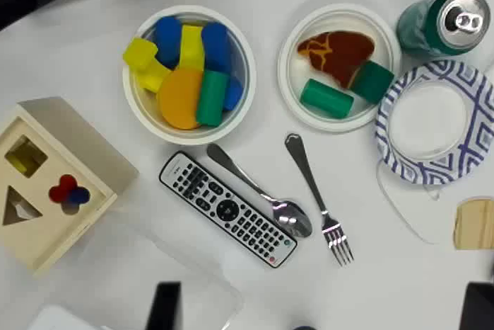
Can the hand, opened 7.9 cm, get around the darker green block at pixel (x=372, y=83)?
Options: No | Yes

Yes

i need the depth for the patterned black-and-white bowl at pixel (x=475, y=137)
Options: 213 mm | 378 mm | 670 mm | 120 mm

670 mm

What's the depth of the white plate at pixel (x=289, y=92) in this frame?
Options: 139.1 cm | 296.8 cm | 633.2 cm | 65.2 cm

65.2 cm

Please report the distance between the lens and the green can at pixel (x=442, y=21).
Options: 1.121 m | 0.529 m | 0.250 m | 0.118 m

0.529 m

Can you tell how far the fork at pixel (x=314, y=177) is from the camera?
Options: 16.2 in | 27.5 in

27.5 in

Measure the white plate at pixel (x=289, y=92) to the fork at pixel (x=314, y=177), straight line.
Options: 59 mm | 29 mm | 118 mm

118 mm

